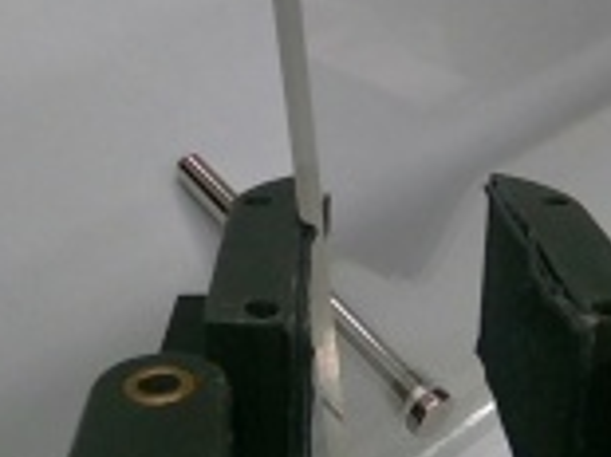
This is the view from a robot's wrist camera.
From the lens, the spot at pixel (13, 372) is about 14 centimeters away.
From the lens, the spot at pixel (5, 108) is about 17 centimeters away.
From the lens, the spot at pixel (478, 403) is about 14 centimeters away.
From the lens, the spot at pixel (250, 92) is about 18 centimeters away.
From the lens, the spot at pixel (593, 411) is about 8 centimeters away.
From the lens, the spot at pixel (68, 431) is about 14 centimeters away.
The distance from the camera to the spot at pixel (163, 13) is 18 centimeters.
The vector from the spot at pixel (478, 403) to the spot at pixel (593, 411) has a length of 6 centimeters.
